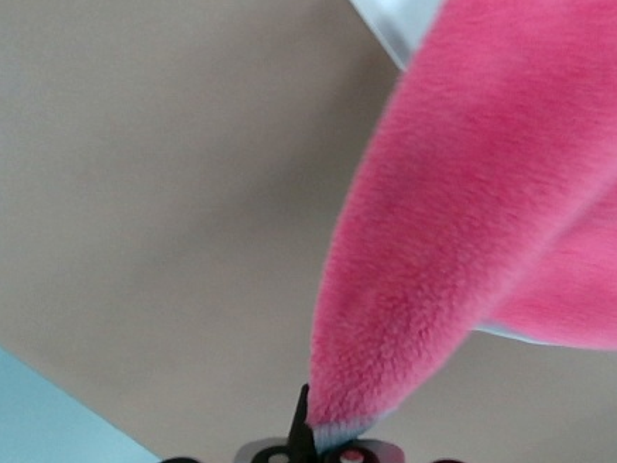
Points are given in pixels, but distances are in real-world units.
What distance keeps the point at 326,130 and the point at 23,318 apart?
0.745ft

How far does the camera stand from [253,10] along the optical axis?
0.259 metres

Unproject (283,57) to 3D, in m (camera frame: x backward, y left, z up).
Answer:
(-0.271, 0.012, 0.087)

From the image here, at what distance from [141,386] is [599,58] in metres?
0.347

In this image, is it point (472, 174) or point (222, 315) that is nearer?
point (472, 174)

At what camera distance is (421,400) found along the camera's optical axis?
1.313ft

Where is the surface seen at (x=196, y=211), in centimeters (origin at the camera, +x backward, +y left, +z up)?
(-31.9, 6.3, 1.2)

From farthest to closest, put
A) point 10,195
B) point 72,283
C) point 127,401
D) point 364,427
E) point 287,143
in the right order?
point 127,401, point 72,283, point 10,195, point 287,143, point 364,427

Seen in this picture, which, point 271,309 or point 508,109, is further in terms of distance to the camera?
point 271,309

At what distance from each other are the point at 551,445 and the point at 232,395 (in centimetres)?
25.6

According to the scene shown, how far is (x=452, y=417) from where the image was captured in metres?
0.410

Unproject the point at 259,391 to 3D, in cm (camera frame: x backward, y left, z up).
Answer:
(-39.5, 3.4, -11.3)

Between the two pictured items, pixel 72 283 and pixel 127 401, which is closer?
pixel 72 283

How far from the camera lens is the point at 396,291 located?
0.135 metres

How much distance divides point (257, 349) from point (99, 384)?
113 mm

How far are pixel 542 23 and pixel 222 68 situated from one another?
16.0 centimetres

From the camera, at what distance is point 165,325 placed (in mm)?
364

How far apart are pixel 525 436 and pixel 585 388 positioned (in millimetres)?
63

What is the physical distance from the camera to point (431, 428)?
416 mm

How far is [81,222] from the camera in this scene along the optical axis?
324 millimetres

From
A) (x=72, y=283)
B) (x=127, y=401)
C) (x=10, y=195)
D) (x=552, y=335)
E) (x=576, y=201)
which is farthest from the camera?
(x=127, y=401)

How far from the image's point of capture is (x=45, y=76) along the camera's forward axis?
280 mm

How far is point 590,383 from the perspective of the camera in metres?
0.391
